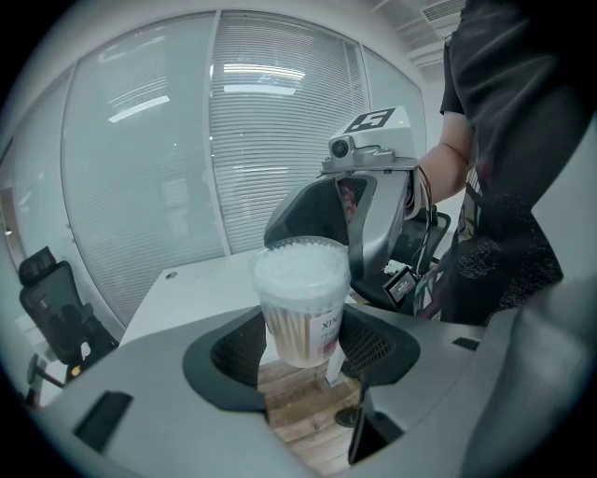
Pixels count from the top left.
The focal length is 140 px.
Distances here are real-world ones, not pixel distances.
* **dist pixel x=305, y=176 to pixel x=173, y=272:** 35 inches
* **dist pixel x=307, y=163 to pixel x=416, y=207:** 30 inches
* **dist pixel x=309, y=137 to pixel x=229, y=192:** 21 inches
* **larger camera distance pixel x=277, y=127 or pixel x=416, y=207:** pixel x=277, y=127
